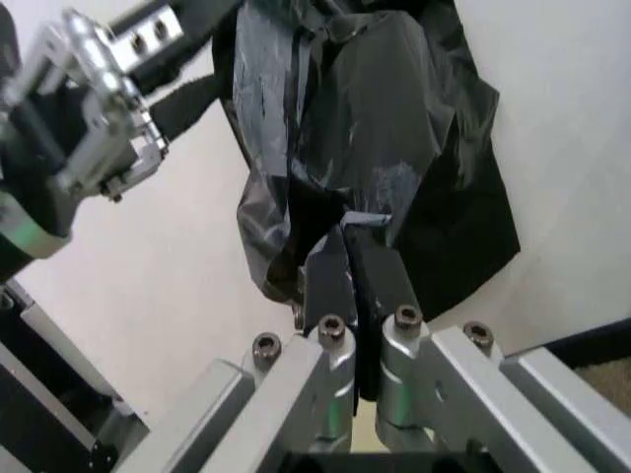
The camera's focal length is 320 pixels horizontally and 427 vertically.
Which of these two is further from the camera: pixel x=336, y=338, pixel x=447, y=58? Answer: Pixel x=447, y=58
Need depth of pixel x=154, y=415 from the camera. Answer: 75.4 centimeters
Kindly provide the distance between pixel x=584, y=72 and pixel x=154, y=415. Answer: 88.8 centimeters
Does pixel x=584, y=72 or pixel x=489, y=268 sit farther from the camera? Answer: Pixel x=489, y=268
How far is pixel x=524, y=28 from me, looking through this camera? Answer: 30.6 centimeters
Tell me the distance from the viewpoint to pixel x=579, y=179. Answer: 34.0 centimeters
